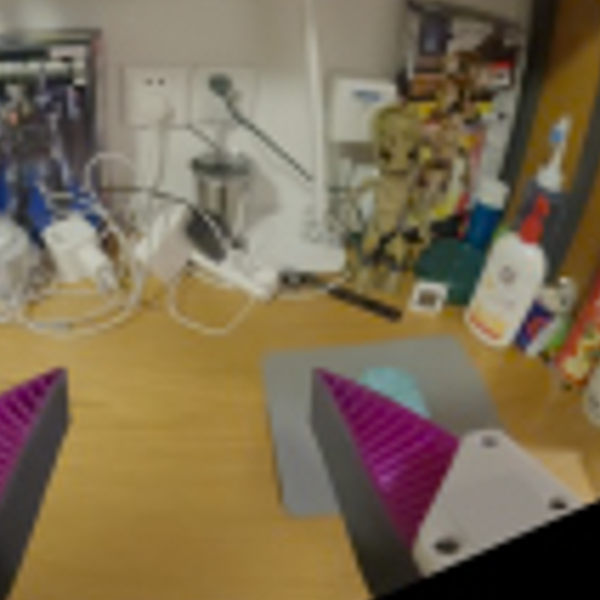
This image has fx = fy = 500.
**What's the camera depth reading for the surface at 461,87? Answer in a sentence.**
The surface at 461,87 has a depth from the camera of 62.3 cm.

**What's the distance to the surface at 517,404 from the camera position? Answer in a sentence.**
The image puts the surface at 517,404 at a depth of 55.5 cm.

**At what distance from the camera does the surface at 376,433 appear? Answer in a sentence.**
Along the camera's viewing axis, the surface at 376,433 is 13.0 cm out.

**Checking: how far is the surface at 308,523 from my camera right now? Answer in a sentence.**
In this image, the depth of the surface at 308,523 is roughly 42.5 cm.

